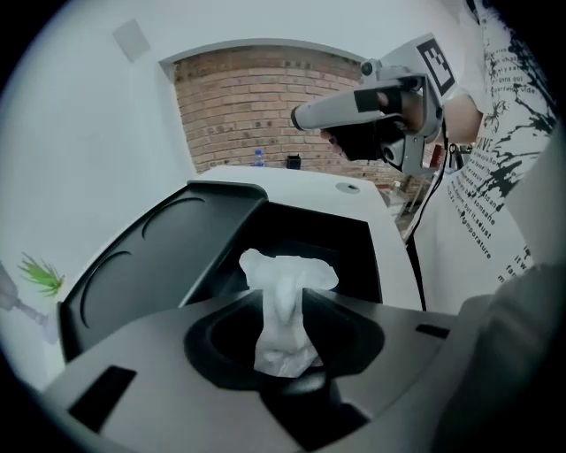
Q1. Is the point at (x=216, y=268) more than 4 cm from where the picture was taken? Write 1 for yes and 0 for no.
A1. 1

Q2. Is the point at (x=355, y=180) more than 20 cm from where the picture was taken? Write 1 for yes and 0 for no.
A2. 1

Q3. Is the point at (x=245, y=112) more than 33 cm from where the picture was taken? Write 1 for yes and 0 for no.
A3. 1

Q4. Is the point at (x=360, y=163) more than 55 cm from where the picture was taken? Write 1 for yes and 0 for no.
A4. 1

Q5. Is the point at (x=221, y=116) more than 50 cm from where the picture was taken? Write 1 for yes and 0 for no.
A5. 1

